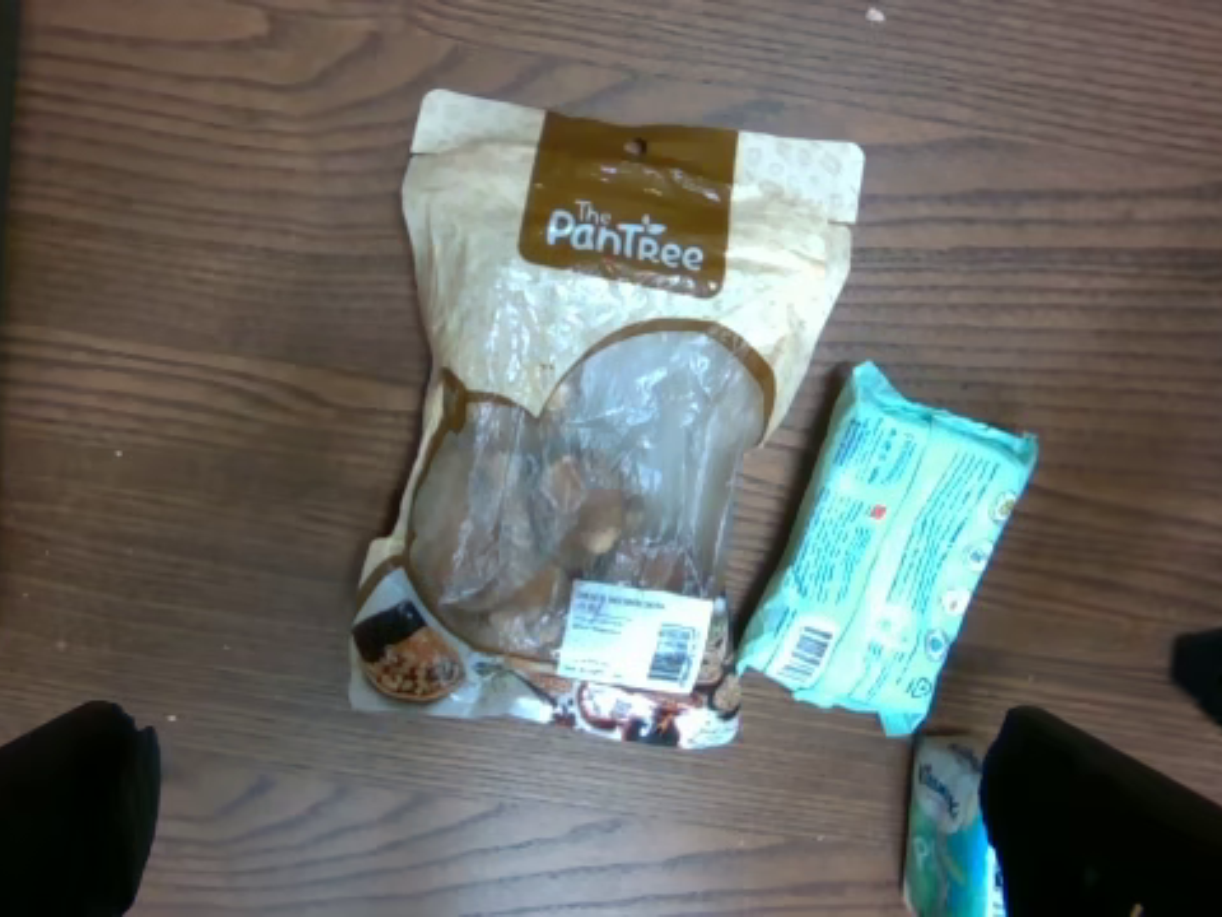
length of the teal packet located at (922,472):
0.118 m.
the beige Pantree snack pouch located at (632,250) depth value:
0.280 m.
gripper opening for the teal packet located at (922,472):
0.070 m.
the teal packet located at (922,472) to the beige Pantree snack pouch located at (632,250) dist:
0.129 m.
